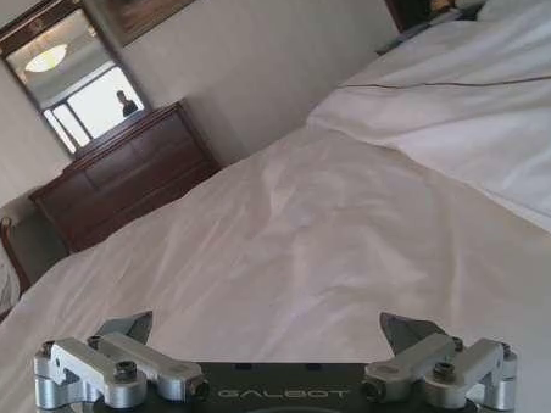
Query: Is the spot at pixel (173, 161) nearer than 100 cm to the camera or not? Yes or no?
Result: no
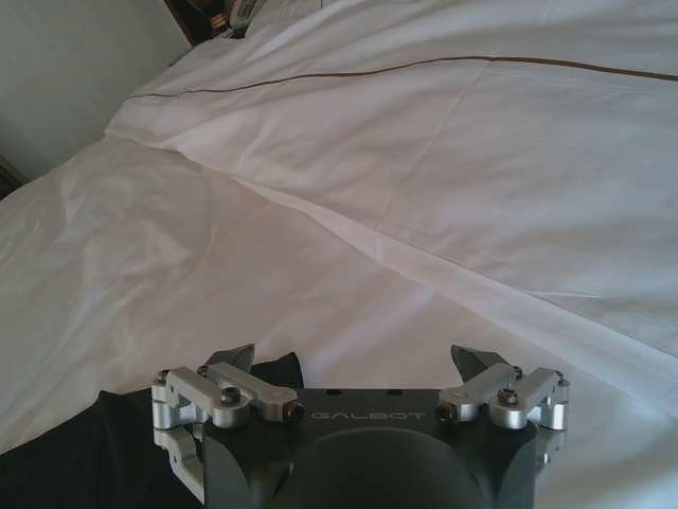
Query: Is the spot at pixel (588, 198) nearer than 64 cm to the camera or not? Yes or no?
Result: yes
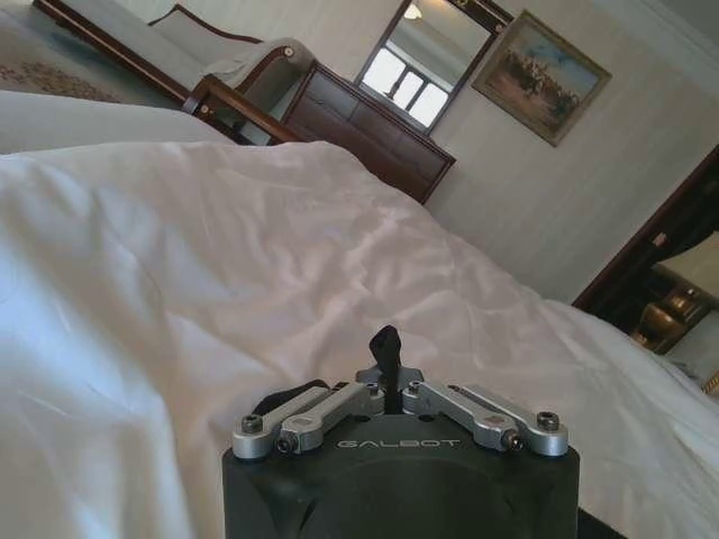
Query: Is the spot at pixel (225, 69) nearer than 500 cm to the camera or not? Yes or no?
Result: yes
